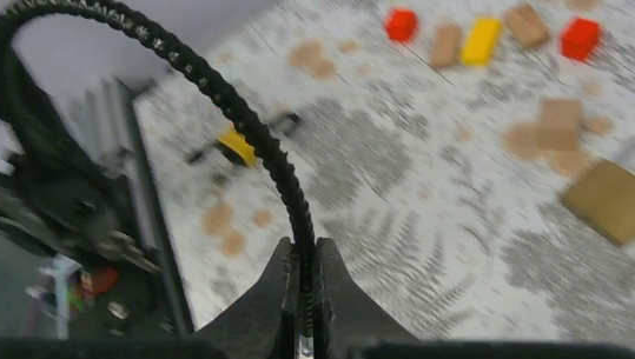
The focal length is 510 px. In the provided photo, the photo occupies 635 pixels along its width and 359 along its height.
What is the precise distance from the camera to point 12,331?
561 millimetres

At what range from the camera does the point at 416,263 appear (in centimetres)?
41.3

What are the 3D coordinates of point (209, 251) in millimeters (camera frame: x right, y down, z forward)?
(-109, 72, 507)

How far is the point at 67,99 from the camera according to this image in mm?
763

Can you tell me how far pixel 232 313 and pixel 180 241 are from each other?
1.510 feet

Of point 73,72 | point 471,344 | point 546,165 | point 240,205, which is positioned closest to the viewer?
point 471,344

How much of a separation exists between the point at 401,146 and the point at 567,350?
45.0cm

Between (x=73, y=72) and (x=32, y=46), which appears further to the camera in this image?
(x=73, y=72)

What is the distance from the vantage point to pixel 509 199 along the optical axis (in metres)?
0.410

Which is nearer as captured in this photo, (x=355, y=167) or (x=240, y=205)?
(x=355, y=167)

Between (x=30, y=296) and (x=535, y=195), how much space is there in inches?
21.55

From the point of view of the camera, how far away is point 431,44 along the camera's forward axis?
528 millimetres

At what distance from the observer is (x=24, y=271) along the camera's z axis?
1.987 ft

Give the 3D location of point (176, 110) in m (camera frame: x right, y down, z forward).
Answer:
(-0.181, -0.088, 0.649)

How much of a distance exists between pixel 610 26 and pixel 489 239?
229mm

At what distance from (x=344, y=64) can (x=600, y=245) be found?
1.040ft

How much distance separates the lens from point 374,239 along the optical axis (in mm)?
440

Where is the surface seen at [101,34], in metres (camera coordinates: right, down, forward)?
(-0.305, -0.205, 0.715)

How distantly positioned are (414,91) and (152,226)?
1.021 feet

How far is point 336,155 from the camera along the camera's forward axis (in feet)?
1.652

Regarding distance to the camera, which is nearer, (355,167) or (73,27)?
(355,167)

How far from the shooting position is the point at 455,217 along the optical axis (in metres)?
0.421

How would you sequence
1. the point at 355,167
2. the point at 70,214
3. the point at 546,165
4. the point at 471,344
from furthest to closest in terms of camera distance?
the point at 355,167 > the point at 546,165 > the point at 70,214 > the point at 471,344
